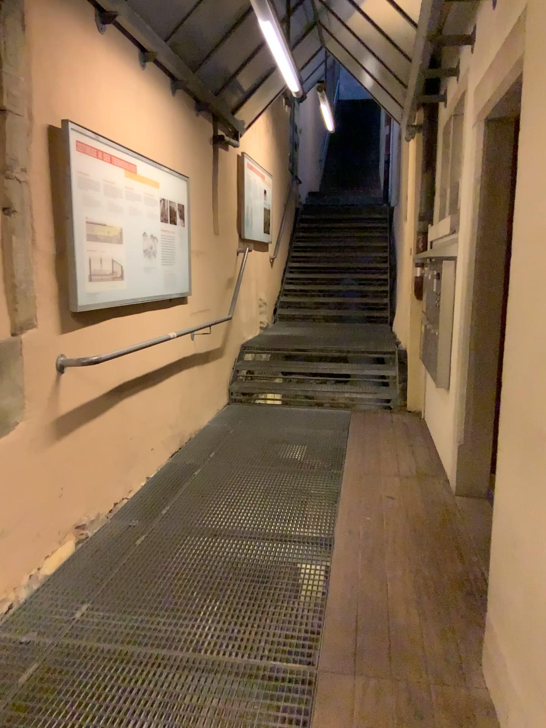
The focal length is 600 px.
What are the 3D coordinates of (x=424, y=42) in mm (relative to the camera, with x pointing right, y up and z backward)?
(925, 1909, -3666)

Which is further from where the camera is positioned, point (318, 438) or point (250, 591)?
point (318, 438)

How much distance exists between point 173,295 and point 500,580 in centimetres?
305

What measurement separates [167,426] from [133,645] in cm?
224

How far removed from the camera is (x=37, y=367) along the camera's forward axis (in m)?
2.67

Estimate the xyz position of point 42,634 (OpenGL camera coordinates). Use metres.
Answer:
(-0.83, -1.01, -2.18)

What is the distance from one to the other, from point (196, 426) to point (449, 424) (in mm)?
2054

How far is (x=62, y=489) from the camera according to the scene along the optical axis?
2.88 meters

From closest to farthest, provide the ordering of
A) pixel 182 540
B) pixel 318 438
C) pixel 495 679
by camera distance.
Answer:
pixel 495 679 < pixel 182 540 < pixel 318 438

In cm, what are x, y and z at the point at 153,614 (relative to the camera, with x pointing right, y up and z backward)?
(-45, -99, -231)

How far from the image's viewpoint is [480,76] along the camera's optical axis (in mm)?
2924

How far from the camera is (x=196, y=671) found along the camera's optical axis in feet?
6.54

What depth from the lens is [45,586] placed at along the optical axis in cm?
248

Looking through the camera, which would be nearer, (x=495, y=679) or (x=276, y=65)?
(x=495, y=679)

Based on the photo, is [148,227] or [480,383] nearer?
[480,383]

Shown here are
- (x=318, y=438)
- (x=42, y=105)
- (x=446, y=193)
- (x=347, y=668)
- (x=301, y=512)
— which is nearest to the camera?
(x=347, y=668)

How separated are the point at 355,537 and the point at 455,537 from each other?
49 centimetres

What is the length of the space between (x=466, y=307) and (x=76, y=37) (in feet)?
8.43

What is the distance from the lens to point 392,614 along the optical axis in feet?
7.62

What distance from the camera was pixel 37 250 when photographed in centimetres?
264

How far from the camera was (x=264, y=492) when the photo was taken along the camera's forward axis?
3.59m

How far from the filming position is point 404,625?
2.25 meters

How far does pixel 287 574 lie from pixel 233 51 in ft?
11.1
